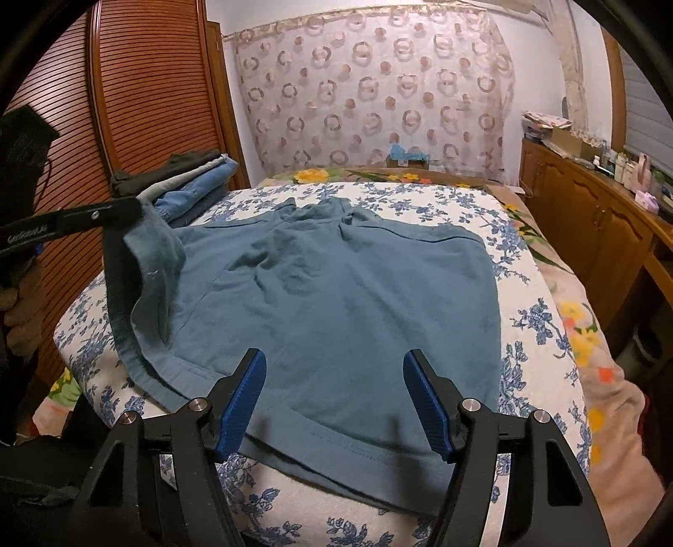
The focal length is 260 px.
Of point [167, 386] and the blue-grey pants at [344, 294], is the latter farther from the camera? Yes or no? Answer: yes
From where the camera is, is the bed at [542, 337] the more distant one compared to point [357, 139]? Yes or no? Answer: no
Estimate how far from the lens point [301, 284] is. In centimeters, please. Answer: 22.8 cm
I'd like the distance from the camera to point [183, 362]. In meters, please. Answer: 0.169 m
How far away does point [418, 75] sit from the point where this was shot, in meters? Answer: 1.419 m
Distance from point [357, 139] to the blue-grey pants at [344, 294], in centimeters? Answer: 209.0 cm
